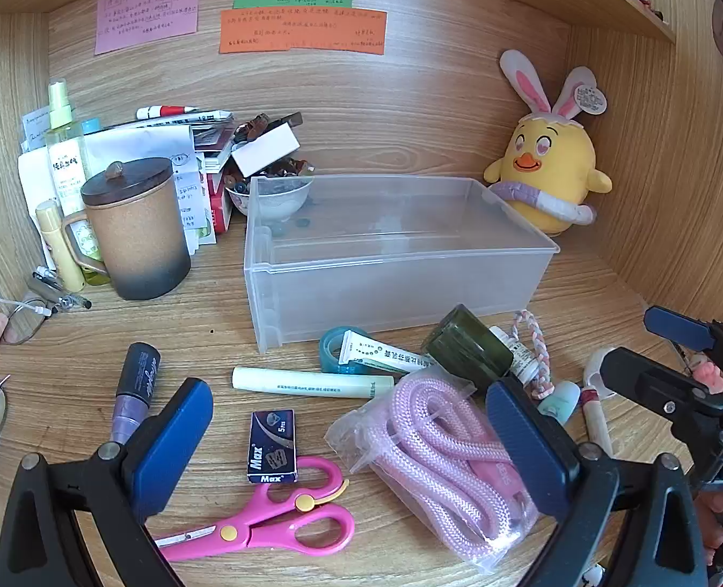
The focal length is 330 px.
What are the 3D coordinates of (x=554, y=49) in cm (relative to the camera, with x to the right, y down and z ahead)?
(32.0, -39.4, 35.7)

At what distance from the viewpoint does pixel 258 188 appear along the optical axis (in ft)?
1.01

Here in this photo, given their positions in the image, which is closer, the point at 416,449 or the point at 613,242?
the point at 416,449

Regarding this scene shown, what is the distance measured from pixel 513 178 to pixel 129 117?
0.53m

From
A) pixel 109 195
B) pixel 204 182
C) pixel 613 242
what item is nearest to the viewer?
pixel 109 195

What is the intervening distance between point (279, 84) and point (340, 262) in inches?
11.61

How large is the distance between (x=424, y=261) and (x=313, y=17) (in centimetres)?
33.8

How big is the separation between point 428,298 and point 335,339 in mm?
78

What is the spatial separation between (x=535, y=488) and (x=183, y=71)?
0.48 meters

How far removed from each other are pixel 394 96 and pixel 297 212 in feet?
0.72

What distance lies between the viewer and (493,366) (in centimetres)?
19.5

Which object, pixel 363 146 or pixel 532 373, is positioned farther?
pixel 363 146

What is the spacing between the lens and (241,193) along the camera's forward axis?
34.1 centimetres

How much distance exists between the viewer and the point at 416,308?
25.7 centimetres

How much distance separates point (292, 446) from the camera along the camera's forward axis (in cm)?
16.9

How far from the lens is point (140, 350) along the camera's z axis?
0.19 m

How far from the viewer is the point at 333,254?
13.50 inches

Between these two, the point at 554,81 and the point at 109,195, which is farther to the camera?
the point at 554,81

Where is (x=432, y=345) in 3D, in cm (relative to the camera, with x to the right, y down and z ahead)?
(4.4, 3.3, 20.1)

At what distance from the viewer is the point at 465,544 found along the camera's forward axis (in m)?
0.12

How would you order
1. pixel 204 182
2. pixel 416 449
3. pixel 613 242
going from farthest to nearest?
pixel 613 242
pixel 204 182
pixel 416 449

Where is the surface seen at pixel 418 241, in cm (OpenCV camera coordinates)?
(6.7, -6.0, 38.0)

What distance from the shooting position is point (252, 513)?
0.14 meters
